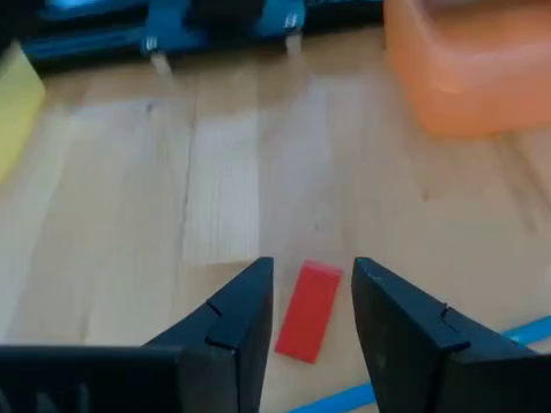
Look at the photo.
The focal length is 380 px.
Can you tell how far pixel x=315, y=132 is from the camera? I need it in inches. 9.7 inches
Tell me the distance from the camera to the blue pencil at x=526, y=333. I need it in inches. 6.5 inches
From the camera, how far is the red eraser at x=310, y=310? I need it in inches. 7.3 inches
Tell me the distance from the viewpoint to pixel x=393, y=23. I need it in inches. 9.6 inches
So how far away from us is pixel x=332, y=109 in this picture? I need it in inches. 10.1 inches
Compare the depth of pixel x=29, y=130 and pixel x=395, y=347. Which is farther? pixel x=29, y=130
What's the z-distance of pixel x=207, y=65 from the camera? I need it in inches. 11.9 inches
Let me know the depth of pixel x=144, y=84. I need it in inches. 11.8 inches
